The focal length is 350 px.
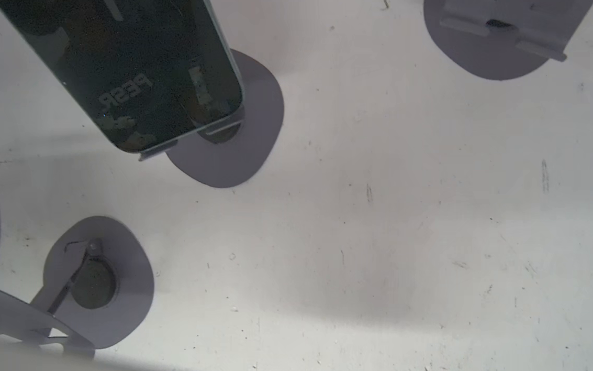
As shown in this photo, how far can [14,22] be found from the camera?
13.3 cm

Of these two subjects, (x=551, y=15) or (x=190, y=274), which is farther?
(x=190, y=274)

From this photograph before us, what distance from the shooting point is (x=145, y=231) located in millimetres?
237

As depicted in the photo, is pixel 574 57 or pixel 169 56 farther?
pixel 574 57

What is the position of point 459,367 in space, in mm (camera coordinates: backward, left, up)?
(-196, -94, -99)

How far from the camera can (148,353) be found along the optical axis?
0.738 ft

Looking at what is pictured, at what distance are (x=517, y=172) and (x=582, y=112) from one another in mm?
45

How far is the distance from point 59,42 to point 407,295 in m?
0.20

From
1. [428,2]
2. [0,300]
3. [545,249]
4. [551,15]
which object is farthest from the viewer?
[428,2]

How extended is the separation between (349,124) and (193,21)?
11.2 cm

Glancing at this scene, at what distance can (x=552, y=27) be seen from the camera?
0.553 ft

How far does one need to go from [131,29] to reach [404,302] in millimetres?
187

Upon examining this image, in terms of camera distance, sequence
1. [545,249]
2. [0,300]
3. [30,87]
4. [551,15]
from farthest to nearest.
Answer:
[30,87], [545,249], [551,15], [0,300]

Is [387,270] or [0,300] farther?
[387,270]

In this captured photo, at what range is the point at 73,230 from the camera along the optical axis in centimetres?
24.5

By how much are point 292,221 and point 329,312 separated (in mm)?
58

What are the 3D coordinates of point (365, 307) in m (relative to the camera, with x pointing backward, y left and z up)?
(-0.209, -0.042, -0.071)

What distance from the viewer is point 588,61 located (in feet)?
0.69

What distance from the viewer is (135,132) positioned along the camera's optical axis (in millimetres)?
169

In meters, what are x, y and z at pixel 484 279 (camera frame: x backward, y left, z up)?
(-0.201, -0.108, -0.052)

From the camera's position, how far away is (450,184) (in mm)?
212

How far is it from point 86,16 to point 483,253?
0.716ft

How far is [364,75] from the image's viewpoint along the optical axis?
0.750ft
